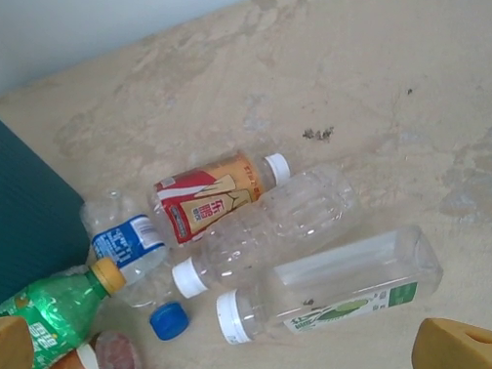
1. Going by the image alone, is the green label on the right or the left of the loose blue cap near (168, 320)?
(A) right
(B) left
(A)
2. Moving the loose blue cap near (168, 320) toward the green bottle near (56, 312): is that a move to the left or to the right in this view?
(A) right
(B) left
(B)
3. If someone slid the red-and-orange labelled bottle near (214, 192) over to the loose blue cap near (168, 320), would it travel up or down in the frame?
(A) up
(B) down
(B)
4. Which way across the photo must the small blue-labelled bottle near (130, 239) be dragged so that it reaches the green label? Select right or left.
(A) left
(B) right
(B)
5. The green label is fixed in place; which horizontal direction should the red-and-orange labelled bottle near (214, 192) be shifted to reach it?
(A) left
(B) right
(B)
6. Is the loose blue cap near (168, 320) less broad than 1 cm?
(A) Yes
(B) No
(B)
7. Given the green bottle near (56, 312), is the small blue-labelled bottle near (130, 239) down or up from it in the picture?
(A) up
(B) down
(A)
